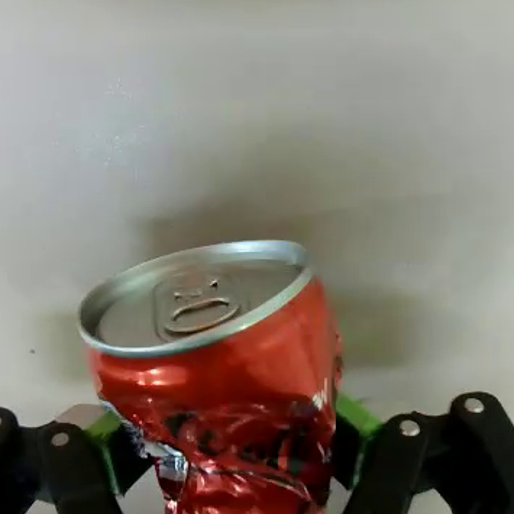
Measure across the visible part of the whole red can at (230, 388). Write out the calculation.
Actual size ≈ 5.5 cm
Opposite edges: (97, 391), (334, 386)
Size in pixels = √((334 − 97)² + (391 − 386)²) = 237 px
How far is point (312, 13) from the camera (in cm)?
13.3
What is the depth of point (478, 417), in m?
0.100
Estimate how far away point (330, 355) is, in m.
0.119
